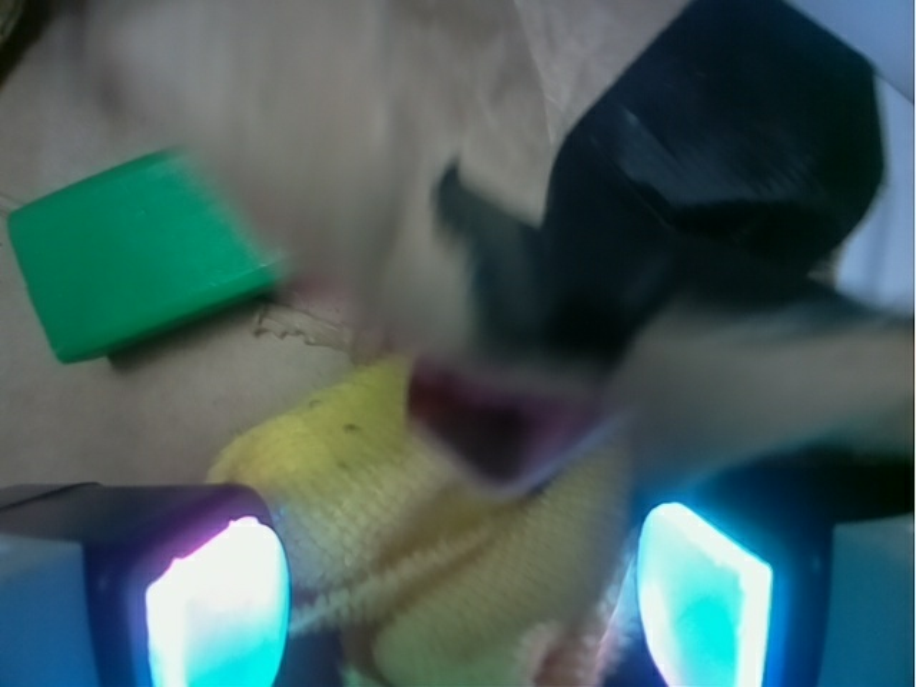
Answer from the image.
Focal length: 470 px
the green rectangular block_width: 3.9 centimetres
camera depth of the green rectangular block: 8.0 centimetres
